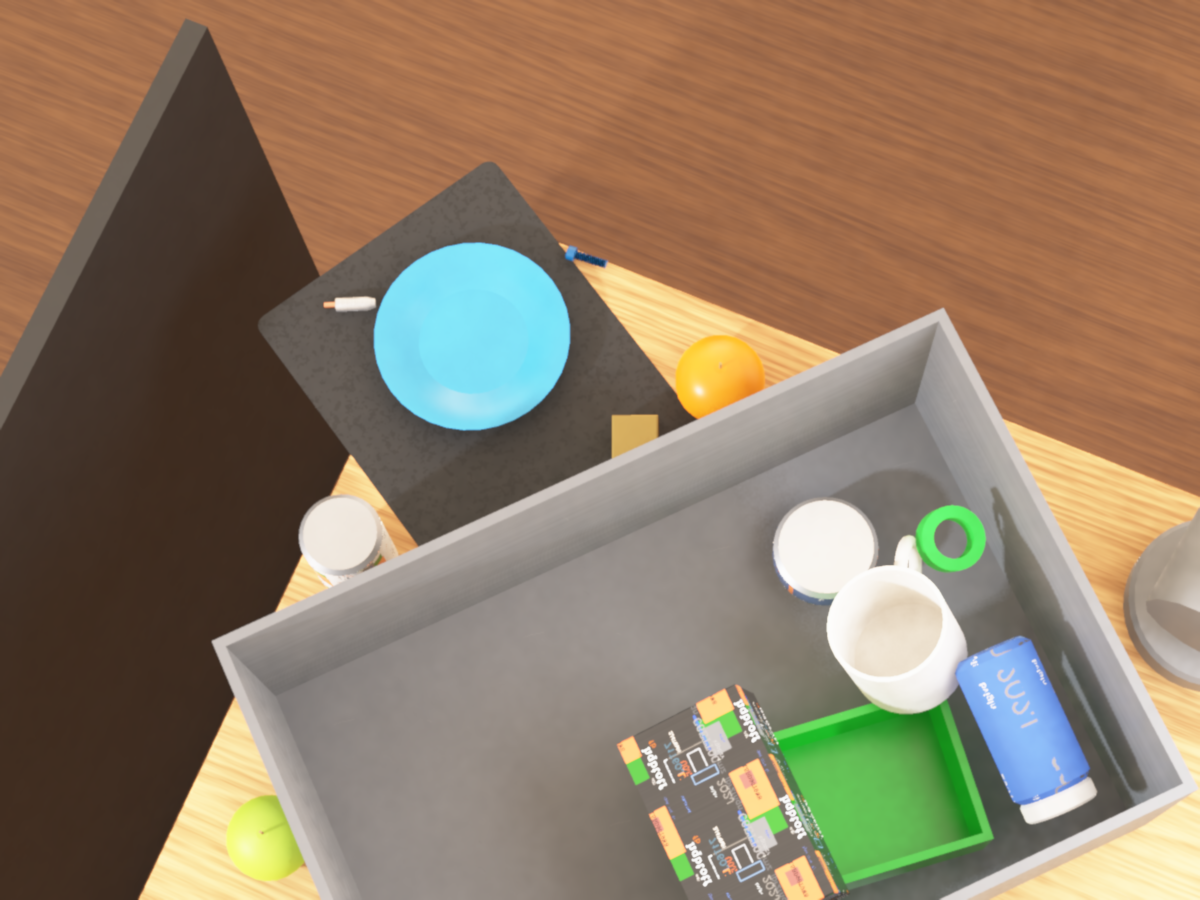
The depth of the plate at x=472, y=336 is 2.08 metres.
Comparing the box at x=730, y=805 with point x=38, y=655, the nearer to the camera is the box at x=730, y=805.
Point x=962, y=502 lies at roughly 2.02 metres from the camera.
When point x=521, y=357 and point x=1030, y=425 are compared by camera distance, the farther is point x=1030, y=425.
The distance between the camera and the mug at x=897, y=635 comes out to 1.92 metres.
Point x=395, y=790 is at a depth of 1.98 metres.
The range from the camera to point x=370, y=745 is 1.99 metres.
Relative to the camera, point x=999, y=397 sits at a depth of 2.99 metres.
